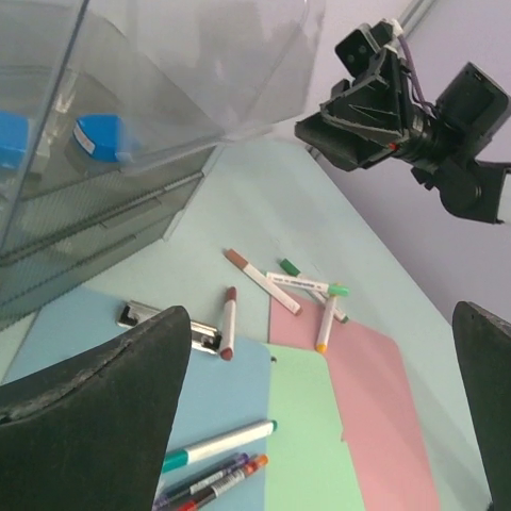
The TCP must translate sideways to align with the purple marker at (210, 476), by 89 millimeters left.
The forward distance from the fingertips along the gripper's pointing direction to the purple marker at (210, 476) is 15 millimeters.
